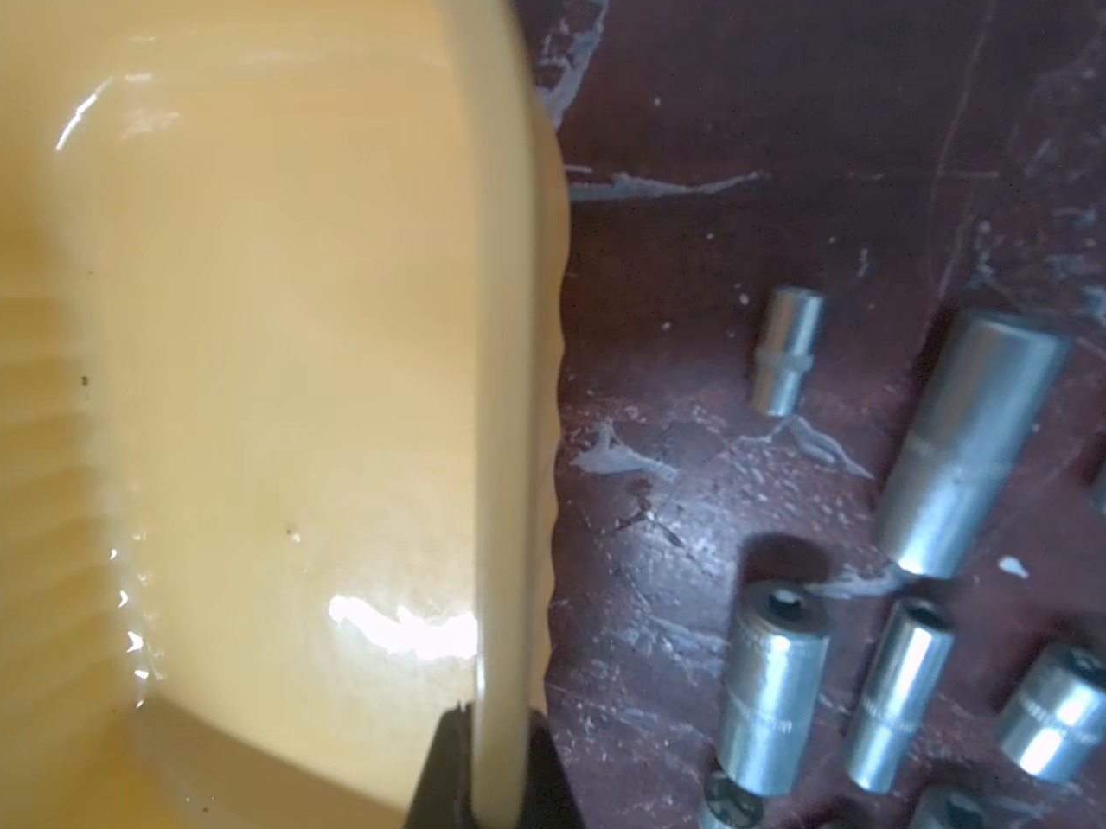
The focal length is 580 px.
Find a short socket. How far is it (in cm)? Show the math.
Position in the image: (781, 622)
Edge pixels: (756, 793), (788, 583)
Size in the image = √((788 − 756)² + (793 − 583)²) = 212 px
Physical size ≈ 5.1 cm
Depth = focal length × physical size ÷ size in the image = 580 × 5.1 ÷ 212 = 14.0 cm
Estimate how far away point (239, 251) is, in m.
0.145
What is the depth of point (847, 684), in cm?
14.8
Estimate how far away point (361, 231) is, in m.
0.136
